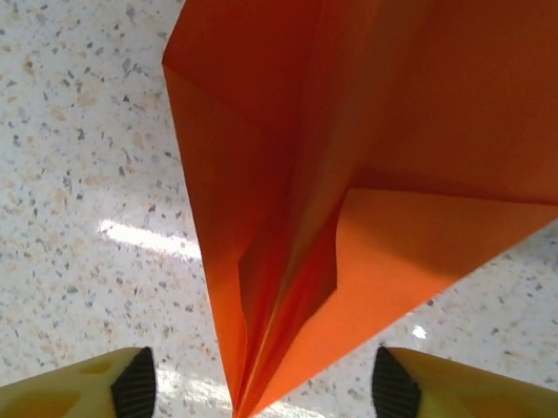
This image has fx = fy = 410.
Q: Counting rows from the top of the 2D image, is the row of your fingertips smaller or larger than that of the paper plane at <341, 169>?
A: The row number is larger for the fingertips.
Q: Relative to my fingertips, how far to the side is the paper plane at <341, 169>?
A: Best guess: 1.9 cm to the right.
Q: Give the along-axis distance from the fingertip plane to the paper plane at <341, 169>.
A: 2.8 cm or so.
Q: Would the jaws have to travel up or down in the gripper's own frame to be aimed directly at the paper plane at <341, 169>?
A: You'd move up.
